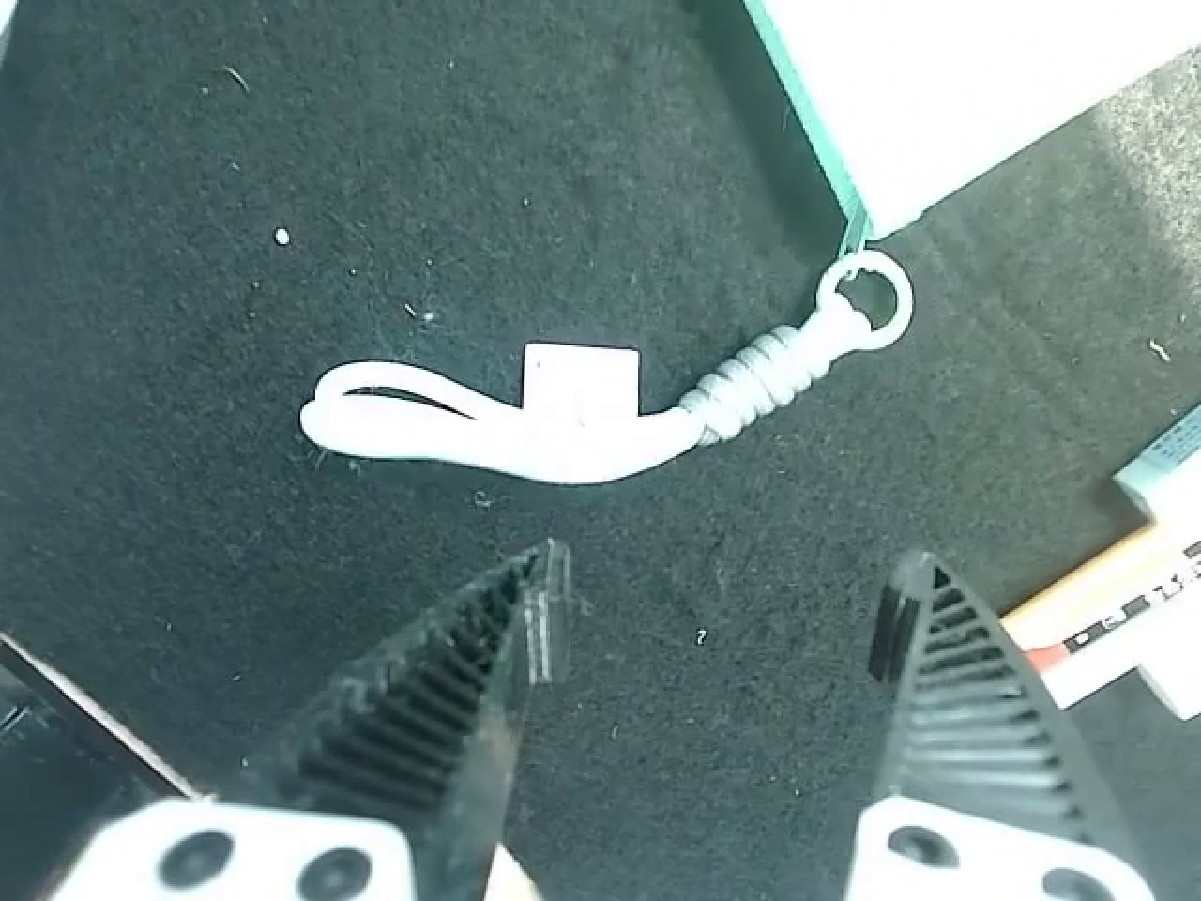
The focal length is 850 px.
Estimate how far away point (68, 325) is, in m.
0.214
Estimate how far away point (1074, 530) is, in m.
0.239
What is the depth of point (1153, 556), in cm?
23.6
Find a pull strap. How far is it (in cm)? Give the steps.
Pixel: (505, 423)
Edge pixels: (339, 453), (907, 328)
Span in pixels = √((907 - 339)² + (453 - 328)²) = 582 px
Real span ≈ 15.2 cm
Depth = focal length · real span / span in pixels = 850 · 15.2 / 582 = 22.2 cm
